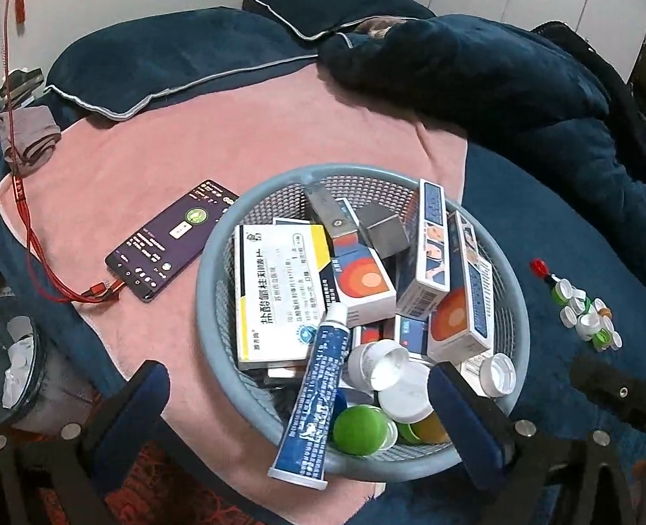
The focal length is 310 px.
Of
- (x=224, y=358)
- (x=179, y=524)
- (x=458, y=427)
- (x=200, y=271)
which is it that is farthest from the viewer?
(x=179, y=524)

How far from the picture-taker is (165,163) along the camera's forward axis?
1.087ft

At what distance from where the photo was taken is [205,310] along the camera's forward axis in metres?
0.170

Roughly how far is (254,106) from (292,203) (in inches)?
12.92

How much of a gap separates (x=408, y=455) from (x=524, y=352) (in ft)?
0.393

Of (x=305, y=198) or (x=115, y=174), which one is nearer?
(x=305, y=198)

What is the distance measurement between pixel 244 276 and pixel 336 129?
15.37 inches

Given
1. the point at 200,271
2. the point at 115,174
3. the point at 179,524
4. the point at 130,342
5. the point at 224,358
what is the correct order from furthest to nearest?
1. the point at 179,524
2. the point at 115,174
3. the point at 130,342
4. the point at 200,271
5. the point at 224,358

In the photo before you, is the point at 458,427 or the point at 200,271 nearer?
the point at 458,427

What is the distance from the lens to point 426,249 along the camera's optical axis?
198 mm

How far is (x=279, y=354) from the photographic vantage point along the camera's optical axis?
0.163 metres

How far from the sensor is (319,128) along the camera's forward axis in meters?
0.481

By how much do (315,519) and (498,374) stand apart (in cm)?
17.2

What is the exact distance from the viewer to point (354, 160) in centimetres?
43.6

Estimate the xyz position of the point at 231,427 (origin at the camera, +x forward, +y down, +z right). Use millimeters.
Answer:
(209, 127, -69)

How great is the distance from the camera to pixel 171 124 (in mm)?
376

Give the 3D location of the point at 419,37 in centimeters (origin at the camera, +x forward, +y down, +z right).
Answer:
(40.8, -38.1, 17.1)

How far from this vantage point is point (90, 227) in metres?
0.264

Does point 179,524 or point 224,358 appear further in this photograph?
point 179,524

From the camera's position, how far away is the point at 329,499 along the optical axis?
0.186 metres

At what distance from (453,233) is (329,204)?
0.099 m

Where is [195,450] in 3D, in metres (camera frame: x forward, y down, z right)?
(0.196, 0.147, -0.098)

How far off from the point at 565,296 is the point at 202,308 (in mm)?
442
